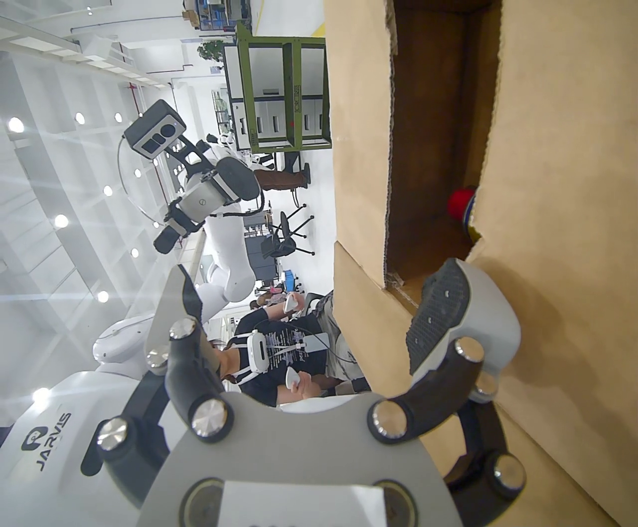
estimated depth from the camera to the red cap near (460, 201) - 23.6 centimeters
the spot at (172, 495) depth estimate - 4.3 centimeters
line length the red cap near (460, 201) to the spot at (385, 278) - 12.5 centimeters
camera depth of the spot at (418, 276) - 18.8 centimeters
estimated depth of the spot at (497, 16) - 18.6 centimeters
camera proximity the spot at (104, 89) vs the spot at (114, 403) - The spot at (114, 403)
